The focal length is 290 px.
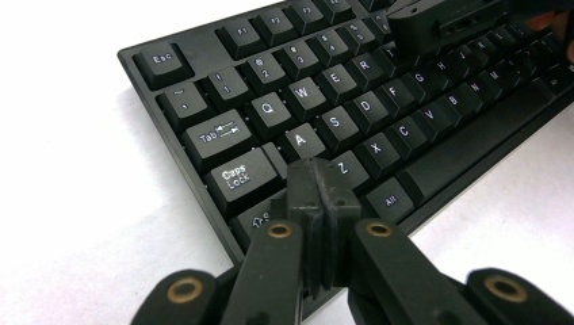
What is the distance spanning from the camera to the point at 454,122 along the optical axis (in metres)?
0.146

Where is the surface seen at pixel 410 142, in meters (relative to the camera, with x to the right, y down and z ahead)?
(0.056, -0.009, 0.133)

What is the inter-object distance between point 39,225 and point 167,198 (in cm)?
4.4

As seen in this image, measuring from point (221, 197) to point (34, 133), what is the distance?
8.4 cm

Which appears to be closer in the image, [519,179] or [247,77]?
[247,77]

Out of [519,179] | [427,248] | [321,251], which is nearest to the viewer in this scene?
[321,251]

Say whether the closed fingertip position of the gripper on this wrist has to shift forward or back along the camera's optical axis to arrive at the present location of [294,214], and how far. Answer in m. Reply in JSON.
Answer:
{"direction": "back", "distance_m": 0.041}

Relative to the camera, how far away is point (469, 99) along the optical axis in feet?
0.498

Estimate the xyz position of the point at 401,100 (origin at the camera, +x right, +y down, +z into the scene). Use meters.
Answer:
(0.055, -0.030, 0.140)

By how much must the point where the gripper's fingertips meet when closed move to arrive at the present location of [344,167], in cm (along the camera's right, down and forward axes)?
(1.4, -0.6, 0.7)

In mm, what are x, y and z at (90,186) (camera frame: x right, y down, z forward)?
(-78, 9, 116)

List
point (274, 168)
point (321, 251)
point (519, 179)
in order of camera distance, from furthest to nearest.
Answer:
point (519, 179) > point (274, 168) > point (321, 251)

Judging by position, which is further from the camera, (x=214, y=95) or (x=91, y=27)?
(x=91, y=27)

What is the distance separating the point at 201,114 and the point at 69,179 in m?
0.058

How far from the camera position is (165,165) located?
0.414 ft

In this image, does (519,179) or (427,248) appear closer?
(427,248)

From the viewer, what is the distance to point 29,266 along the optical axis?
0.101 m

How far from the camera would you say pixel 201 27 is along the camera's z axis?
135 mm

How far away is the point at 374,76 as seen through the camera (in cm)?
14.2

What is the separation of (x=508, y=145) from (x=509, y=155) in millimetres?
24

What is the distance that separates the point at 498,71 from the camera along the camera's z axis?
165 millimetres

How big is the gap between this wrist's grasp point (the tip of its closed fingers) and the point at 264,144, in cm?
2.6

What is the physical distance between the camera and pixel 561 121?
0.190 meters

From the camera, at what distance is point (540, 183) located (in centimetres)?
16.6

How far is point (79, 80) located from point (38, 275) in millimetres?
83

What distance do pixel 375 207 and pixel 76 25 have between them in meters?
0.166

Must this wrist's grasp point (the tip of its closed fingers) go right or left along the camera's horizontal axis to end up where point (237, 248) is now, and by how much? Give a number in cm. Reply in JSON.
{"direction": "left", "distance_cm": 2.7}
